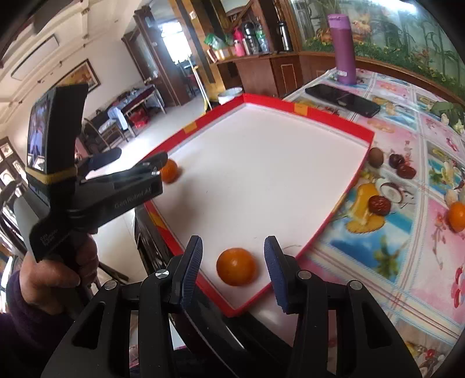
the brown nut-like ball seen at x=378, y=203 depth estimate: 0.129 m
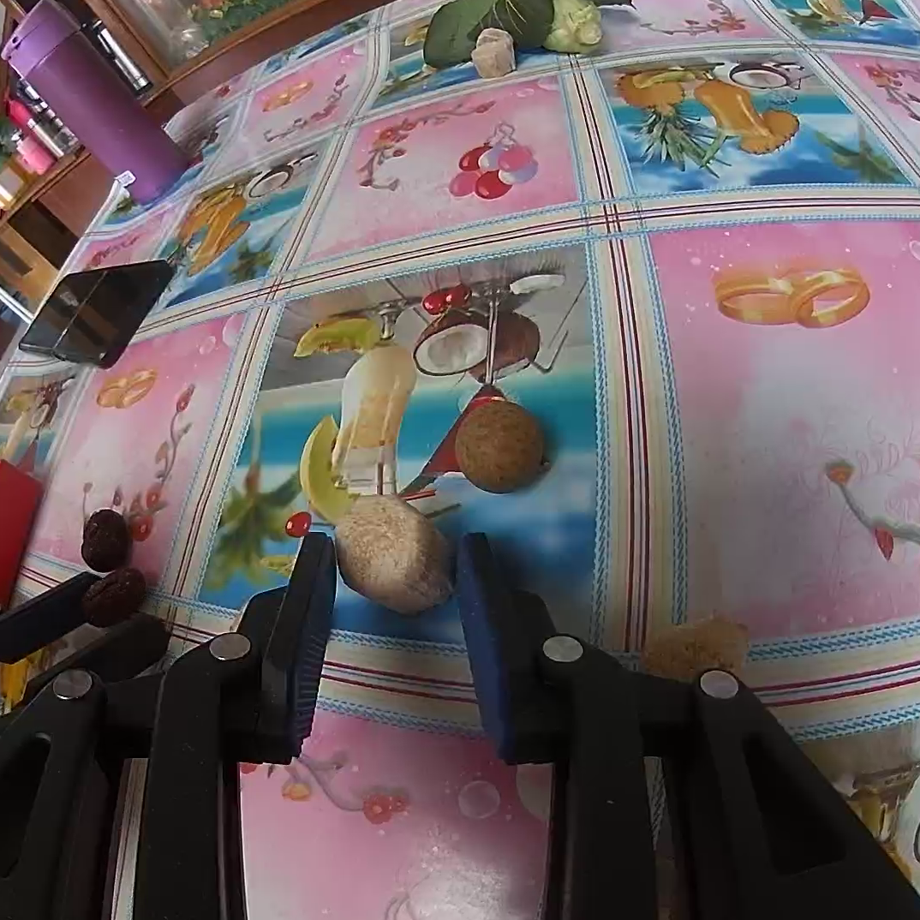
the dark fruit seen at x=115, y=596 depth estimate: 0.163 m
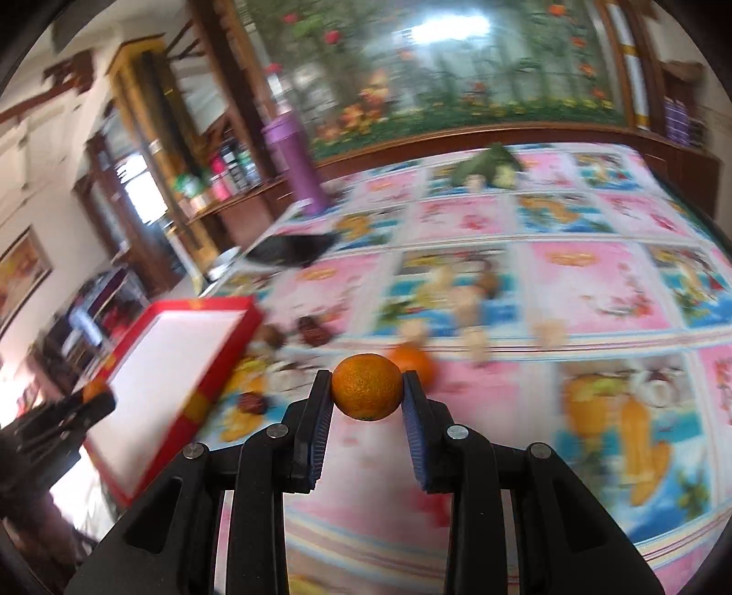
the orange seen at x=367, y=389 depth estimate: 0.103 m
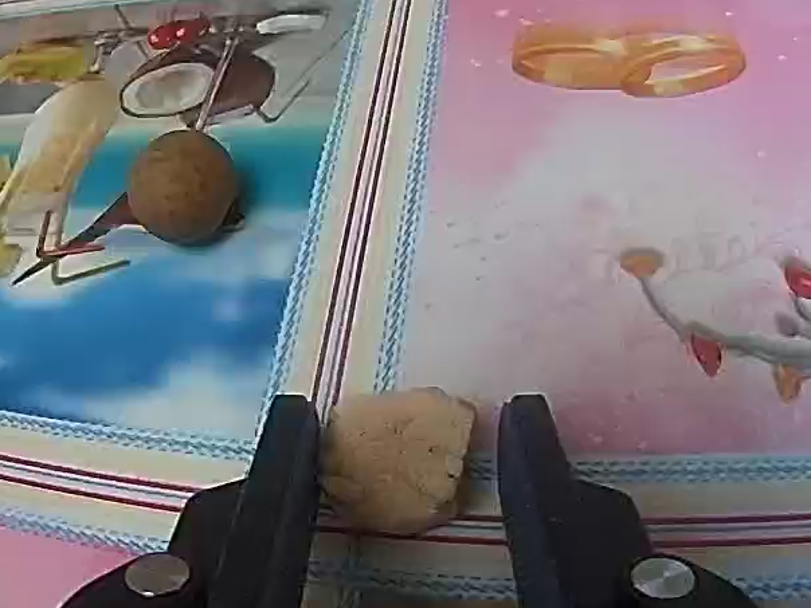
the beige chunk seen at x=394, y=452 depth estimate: 0.123 m
